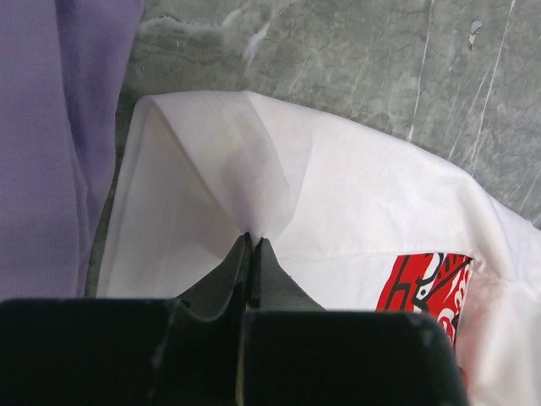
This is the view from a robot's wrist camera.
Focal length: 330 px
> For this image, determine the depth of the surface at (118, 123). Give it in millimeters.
Close to 138 millimeters.
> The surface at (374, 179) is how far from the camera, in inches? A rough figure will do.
Somewhere near 9 inches.
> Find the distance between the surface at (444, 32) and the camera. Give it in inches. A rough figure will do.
Somewhere near 9 inches.
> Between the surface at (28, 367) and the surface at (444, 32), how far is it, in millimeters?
Just about 280 millimeters.
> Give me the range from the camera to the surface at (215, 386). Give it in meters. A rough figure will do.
About 0.06 meters from the camera.
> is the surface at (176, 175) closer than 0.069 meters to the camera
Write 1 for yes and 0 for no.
0
